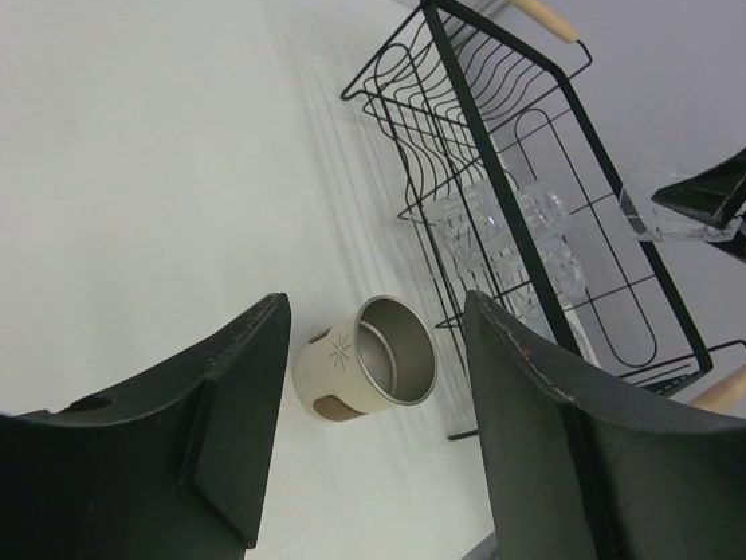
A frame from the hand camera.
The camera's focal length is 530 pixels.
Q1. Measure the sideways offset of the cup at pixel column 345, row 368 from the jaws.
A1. Left 1.9cm

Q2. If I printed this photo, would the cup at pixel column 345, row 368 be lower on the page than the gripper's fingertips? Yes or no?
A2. Yes

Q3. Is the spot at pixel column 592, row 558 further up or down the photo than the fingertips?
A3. Down

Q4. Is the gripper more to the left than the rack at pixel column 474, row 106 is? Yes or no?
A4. Yes

